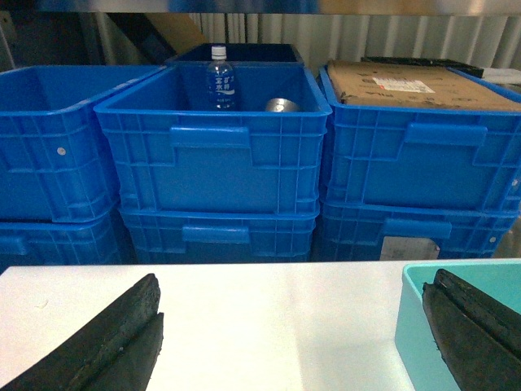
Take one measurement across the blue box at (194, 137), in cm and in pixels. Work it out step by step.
Actual size ≈ 29.1 cm
Edge pixels: (106, 135), (322, 140)
Apparent size = √((322 - 106)² + (140 - 135)²) = 216 px
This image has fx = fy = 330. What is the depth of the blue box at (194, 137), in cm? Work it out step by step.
Distance from the camera = focal length × actual size / apparent size = 330 × 29.1 / 216 = 44.5 cm
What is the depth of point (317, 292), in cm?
44.0
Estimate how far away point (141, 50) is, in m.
1.175
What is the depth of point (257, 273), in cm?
46.7
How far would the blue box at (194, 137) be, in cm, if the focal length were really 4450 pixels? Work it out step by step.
Distance from the camera = focal length × actual size / apparent size = 4450 × 29.1 / 216 = 599.5 cm
